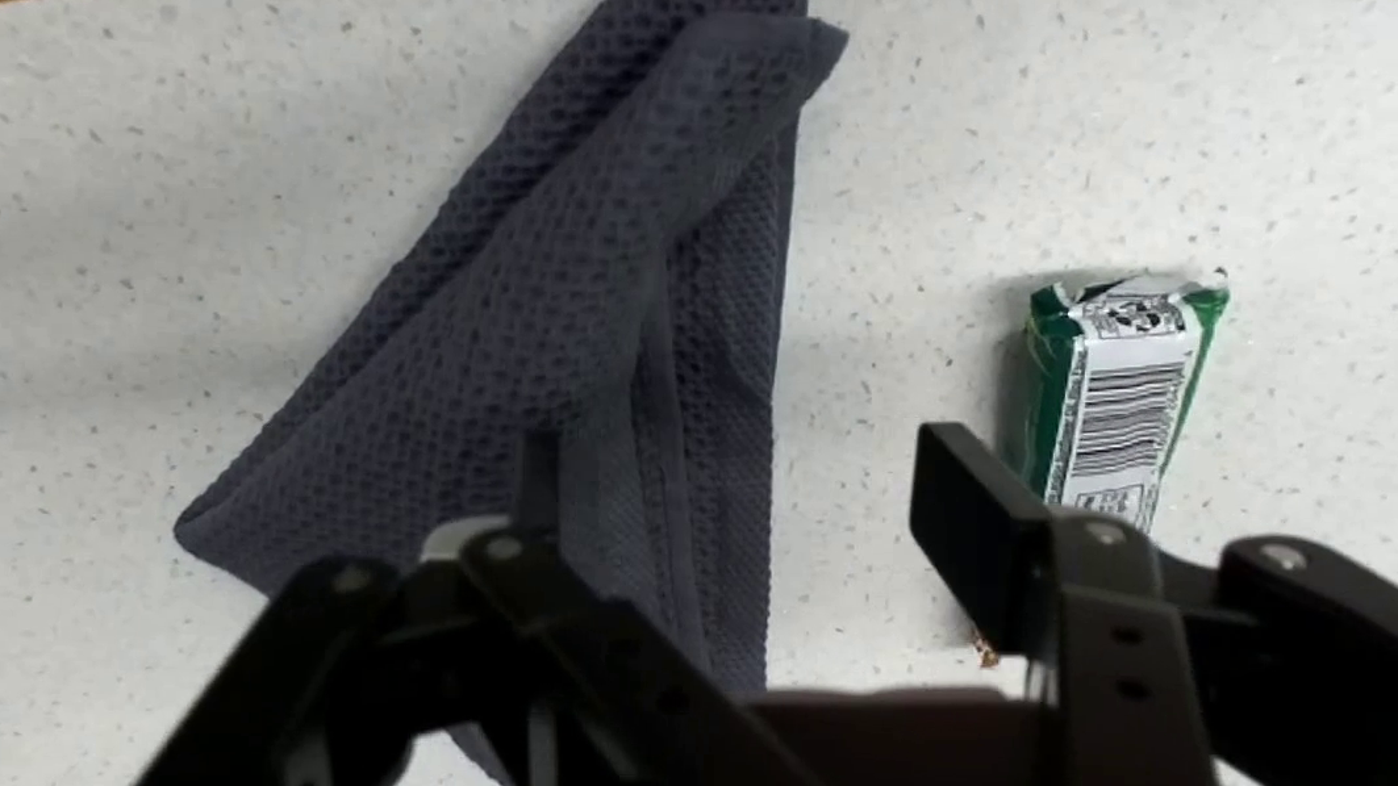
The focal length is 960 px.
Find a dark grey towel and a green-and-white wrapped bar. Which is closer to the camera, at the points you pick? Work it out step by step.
Dark grey towel: pixel (556, 281), depth ≈ 21.7 cm
Green-and-white wrapped bar: pixel (1126, 401), depth ≈ 24.6 cm
Compare the depths: 21.7 < 24.6
Closer to the camera: dark grey towel
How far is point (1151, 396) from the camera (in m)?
0.246
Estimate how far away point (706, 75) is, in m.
0.213
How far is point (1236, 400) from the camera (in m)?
0.274
